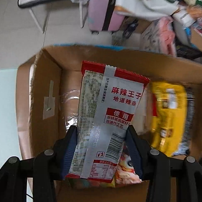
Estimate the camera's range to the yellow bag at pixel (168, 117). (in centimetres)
19.9 cm.
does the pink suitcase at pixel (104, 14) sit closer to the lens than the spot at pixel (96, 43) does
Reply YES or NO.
YES.
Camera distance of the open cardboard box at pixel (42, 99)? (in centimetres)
14.1 cm.
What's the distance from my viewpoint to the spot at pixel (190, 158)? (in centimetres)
6.2 cm.
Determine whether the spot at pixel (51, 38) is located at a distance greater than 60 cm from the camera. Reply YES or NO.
YES.
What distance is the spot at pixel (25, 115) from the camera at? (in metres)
0.218 m.
